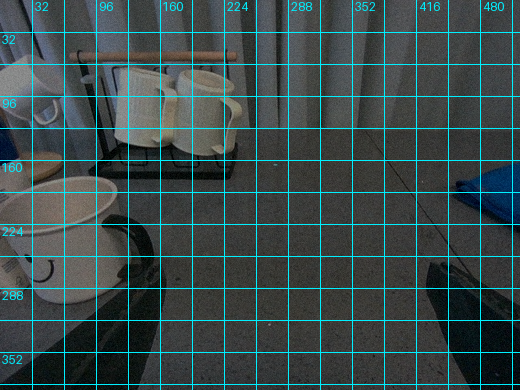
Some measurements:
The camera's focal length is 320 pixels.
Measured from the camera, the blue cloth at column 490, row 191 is 0.417 m away.
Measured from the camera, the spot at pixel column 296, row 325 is 0.270 m away.
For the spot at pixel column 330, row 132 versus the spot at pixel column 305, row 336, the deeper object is the spot at pixel column 330, row 132.
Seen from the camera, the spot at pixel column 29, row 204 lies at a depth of 0.301 m.
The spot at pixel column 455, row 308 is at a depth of 0.086 m.
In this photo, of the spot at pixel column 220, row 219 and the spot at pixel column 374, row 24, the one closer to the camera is the spot at pixel column 220, row 219.
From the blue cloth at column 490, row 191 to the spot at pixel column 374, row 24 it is 0.413 m.
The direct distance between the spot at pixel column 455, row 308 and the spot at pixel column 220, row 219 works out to 0.346 m.
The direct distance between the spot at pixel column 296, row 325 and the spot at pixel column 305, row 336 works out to 0.011 m.
